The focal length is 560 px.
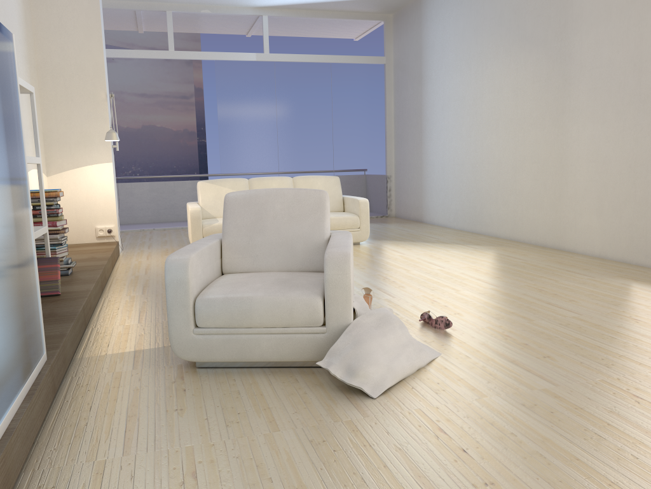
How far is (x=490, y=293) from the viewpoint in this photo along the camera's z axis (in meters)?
4.24

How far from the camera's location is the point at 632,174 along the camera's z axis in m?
5.14

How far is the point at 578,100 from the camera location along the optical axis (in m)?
5.73

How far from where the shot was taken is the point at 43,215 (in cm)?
384

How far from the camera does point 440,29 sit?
329 inches

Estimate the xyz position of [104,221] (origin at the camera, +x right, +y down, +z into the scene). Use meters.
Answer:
(-2.60, -0.27, 6.63)

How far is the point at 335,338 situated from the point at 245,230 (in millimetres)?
928

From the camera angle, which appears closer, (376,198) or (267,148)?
(267,148)

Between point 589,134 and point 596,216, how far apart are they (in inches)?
32.6

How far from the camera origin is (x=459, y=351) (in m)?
2.97

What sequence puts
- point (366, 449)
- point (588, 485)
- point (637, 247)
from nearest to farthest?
point (588, 485), point (366, 449), point (637, 247)

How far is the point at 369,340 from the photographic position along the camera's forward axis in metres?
2.60

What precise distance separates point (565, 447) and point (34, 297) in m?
2.15

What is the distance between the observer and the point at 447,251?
20.6ft

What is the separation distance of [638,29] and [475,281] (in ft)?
8.81

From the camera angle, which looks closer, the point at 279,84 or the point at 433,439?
the point at 433,439

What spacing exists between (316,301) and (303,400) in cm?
50

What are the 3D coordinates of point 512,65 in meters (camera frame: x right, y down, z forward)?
(2.24, -2.14, 6.74)

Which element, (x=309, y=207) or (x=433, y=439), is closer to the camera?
(x=433, y=439)

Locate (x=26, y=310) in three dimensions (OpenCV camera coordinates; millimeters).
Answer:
(-1178, 259, 2221)

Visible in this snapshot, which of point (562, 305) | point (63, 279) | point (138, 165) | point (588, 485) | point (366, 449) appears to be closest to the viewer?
point (588, 485)

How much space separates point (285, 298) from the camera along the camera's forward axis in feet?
8.94

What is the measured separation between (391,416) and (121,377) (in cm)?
134
